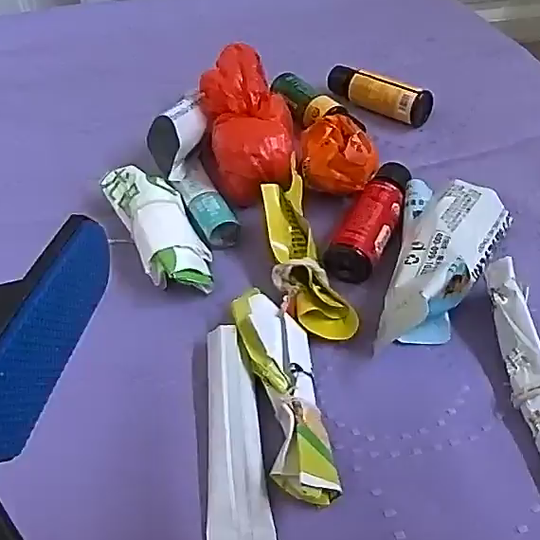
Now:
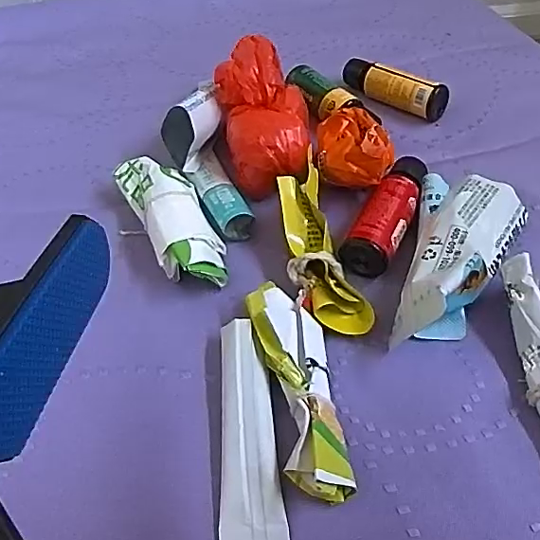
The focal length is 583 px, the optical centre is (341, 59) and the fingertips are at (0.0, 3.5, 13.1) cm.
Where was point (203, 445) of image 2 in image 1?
[191, 450]
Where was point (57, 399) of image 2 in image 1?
[55, 399]
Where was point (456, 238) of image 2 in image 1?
[438, 243]
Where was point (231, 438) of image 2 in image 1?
[218, 442]
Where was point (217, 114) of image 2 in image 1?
[202, 122]
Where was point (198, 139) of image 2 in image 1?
[183, 148]
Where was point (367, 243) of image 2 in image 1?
[350, 249]
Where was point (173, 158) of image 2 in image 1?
[159, 167]
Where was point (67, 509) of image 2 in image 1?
[64, 512]
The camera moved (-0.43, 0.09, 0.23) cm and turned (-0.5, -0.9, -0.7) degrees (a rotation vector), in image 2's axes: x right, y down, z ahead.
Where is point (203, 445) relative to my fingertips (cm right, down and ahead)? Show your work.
Same point in image 1: (191, 450)
Lens distortion: too large to triangulate
Estimated depth ≈ 17.6 cm
Right of the camera ≈ -5.1 cm
Down from the camera ≈ 14.2 cm
From the fingertips = (right, down, depth) - fingertips = (-5.1, 14.2, 17.6) - (0.0, 3.5, 13.1) = (-5.1, 10.7, 4.5) cm
If I closed now, would that point be between the fingertips? no
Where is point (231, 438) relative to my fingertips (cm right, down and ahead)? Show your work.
Same point in image 1: (218, 442)
Lens distortion: too large to triangulate
Estimated depth ≈ 17.4 cm
Right of the camera ≈ -3.9 cm
Down from the camera ≈ 13.6 cm
From the fingertips = (right, down, depth) - fingertips = (-3.9, 13.6, 17.4) - (0.0, 3.5, 13.1) = (-3.9, 10.1, 4.3) cm
If I closed now, would that point be between the fingertips? no
